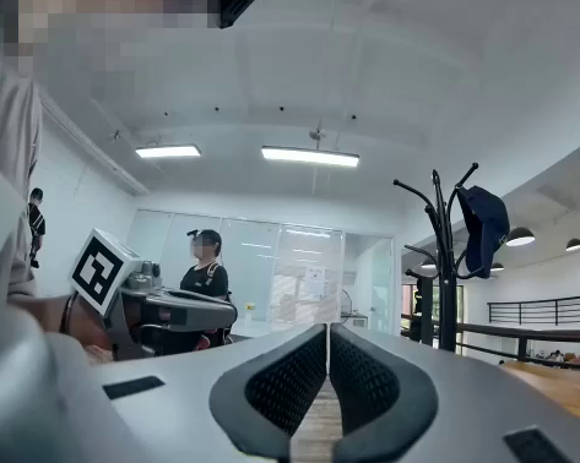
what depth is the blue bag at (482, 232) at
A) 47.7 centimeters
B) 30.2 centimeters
B) 30.2 centimeters
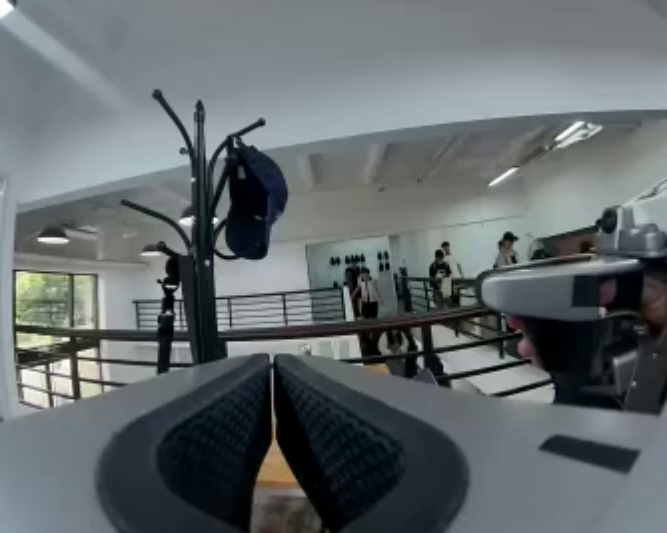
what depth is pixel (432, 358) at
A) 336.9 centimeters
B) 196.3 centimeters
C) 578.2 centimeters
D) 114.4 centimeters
B) 196.3 centimeters
